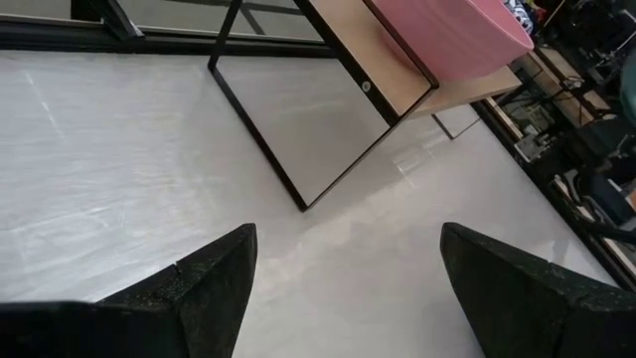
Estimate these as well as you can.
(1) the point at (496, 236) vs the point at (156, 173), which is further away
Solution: the point at (496, 236)
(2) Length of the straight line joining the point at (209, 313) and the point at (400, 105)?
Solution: 19.8 cm
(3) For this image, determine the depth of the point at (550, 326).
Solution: 6.2 cm
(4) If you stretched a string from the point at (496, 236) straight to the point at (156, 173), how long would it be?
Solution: 48.4 cm
